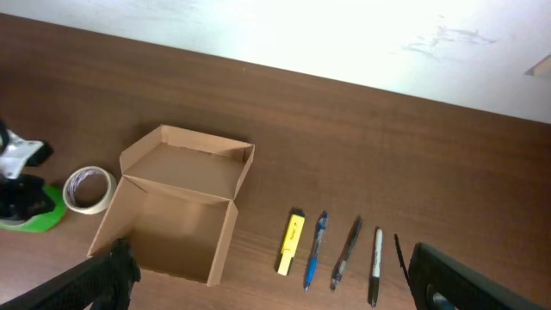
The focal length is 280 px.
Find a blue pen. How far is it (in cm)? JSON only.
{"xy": [320, 227], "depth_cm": 53.3}
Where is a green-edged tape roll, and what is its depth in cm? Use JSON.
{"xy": [45, 220], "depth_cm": 49.7}
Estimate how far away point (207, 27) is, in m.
0.61
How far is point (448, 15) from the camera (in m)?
0.46
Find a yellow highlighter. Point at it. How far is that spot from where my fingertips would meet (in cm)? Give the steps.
Where the fingertips would meet: pixel (272, 257), depth ≈ 9.5 cm
Yellow highlighter: pixel (297, 216), depth ≈ 53.2 cm
Ahead = object depth - fingertip depth = 53.2 - 9.5 = 43.7 cm
Right of the fingertips ≈ 4.7 cm
Down from the fingertips ≈ 8.3 cm
Total distance = √(ahead² + right² + down²) = √(43.7² + 4.7² + 8.3²) = 44.7 cm
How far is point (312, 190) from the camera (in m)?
0.56
